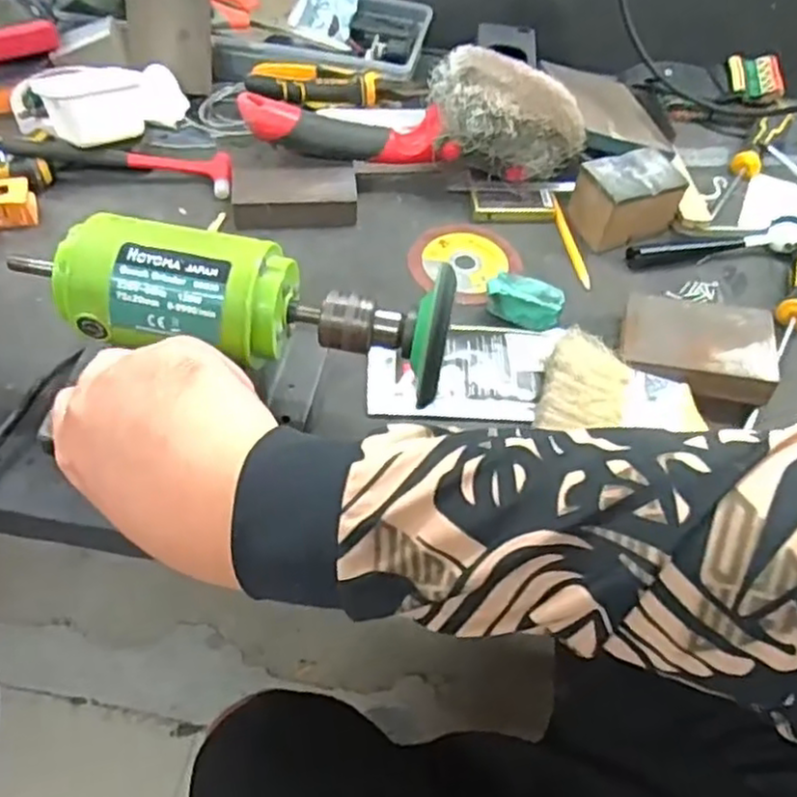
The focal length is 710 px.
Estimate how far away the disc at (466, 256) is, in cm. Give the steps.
Edges: (407, 265), (522, 265)
Actual size across the view ~ 9.2 cm
Size in pixels = 522 - 407 = 115 px
Depth = focal length * actual size / size in pixels = 710 * 9.2 / 115 = 56.8 cm
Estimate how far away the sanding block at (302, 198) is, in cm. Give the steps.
Edges: (231, 199), (357, 196)
Actual size across the view ~ 10.3 cm
Size in pixels = sqrt((357 - 231)**2 + (199 - 196)**2) = 126 px
Depth = focal length * actual size / size in pixels = 710 * 10.3 / 126 = 58.0 cm
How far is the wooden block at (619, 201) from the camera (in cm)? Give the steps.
Edges: (567, 218), (685, 178)
Actual size across the view ~ 10.2 cm
Size in pixels = sqrt((685 - 567)**2 + (218 - 178)**2) = 125 px
Depth = focal length * actual size / size in pixels = 710 * 10.2 / 125 = 57.9 cm
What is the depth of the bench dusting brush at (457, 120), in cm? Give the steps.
Edges: (236, 98), (584, 138)
Actual size across the view ~ 28.9 cm
Size in pixels = sqrt((584 - 236)**2 + (138 - 98)**2) = 350 px
Depth = focal length * actual size / size in pixels = 710 * 28.9 / 350 = 58.6 cm
